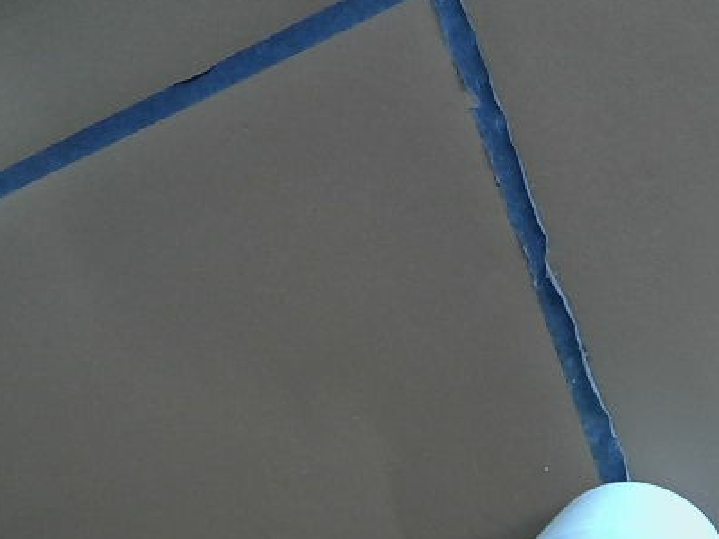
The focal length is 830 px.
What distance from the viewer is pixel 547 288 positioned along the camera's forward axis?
0.269 m

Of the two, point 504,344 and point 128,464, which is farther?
point 128,464

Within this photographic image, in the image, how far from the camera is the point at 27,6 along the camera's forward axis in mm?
333

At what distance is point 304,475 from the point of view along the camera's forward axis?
0.304 meters

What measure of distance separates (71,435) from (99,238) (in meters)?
0.081

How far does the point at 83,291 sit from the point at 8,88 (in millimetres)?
85

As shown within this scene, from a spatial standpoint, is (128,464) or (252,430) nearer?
(252,430)

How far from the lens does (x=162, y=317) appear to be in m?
0.321

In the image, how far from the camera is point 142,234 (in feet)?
1.054

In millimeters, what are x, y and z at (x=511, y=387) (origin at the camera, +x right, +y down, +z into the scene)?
(51, 39, 275)

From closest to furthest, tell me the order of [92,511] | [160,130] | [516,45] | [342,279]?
[516,45], [342,279], [160,130], [92,511]

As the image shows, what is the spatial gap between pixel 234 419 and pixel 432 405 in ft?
0.255

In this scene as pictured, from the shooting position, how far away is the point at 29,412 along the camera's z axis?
346 mm

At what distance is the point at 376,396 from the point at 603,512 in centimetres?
9.4

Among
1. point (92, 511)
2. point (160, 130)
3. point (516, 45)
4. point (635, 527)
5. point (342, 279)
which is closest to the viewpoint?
point (635, 527)

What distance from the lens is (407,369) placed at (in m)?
0.287

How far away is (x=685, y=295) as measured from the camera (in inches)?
9.99

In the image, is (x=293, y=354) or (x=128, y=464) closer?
(x=293, y=354)

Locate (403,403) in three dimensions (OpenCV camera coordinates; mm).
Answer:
(15, 47, 289)

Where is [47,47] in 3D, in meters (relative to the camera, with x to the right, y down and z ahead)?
(-0.120, -0.085, 0.331)

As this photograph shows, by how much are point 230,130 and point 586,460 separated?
0.557ft

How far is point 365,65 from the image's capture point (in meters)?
0.286

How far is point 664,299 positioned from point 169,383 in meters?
0.184
